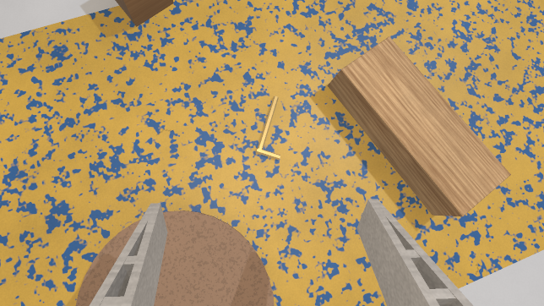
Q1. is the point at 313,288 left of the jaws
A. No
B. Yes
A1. A

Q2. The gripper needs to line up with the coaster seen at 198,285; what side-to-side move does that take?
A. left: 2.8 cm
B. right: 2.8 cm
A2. A

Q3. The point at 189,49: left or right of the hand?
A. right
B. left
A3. B

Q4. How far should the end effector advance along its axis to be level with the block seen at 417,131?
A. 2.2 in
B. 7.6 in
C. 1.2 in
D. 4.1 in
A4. A

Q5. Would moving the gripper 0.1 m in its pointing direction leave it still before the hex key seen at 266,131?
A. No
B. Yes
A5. A

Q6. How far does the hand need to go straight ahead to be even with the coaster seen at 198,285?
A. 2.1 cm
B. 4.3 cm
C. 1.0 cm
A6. C

